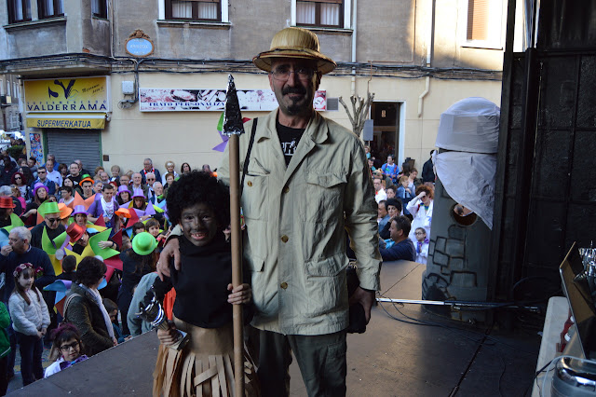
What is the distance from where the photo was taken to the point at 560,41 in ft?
13.0

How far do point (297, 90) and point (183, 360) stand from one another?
4.64 feet

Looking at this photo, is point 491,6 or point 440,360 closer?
point 440,360

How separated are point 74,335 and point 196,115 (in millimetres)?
9817

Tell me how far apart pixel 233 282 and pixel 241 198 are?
0.43m

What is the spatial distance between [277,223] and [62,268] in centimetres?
473

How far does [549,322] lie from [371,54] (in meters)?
12.4

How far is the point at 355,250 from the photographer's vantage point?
2.54 meters

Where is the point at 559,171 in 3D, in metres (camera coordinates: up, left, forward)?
(0.21, -2.06, 4.02)

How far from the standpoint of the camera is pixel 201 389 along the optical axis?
2461mm

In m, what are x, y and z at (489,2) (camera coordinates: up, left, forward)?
(5.68, -5.55, 14.81)

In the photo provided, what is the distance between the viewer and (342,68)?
14.0m

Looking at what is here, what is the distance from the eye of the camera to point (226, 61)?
13.4 metres

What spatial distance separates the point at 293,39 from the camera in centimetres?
234

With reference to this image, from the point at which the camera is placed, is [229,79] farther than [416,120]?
No

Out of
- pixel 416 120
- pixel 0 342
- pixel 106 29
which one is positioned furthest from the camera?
pixel 416 120

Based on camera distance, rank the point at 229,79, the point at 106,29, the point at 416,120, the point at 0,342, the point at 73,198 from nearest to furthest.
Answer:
the point at 229,79
the point at 0,342
the point at 73,198
the point at 106,29
the point at 416,120

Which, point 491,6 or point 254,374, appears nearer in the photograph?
point 254,374

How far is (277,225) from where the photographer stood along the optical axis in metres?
2.32

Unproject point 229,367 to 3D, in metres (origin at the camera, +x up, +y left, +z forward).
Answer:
(-0.83, 0.34, 2.51)

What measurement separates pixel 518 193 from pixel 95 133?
40.0 feet

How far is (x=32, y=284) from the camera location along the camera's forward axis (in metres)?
5.42

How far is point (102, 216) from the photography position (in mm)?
7598
